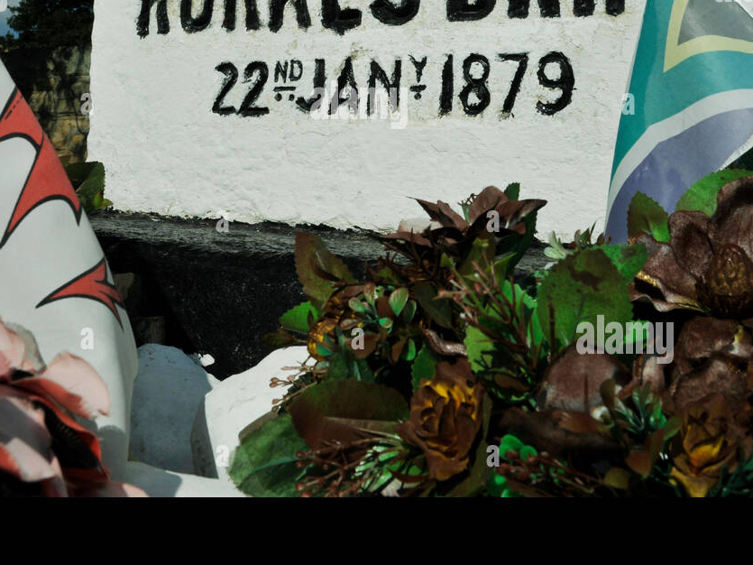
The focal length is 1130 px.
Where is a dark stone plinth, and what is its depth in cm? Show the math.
Location: (221, 279)
Edges: (115, 272), (541, 264)
Size in the image = sqrt((541 - 115)**2 + (272 - 264)**2) = 426 px
Actual size ~ 39.2 cm
Depth = focal length * actual size / size in the image = 1130 * 39.2 / 426 = 104.0 cm
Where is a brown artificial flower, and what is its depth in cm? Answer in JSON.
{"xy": [752, 270], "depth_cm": 59.0}
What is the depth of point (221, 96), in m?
1.167
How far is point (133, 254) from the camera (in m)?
1.072
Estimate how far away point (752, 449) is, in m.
0.544
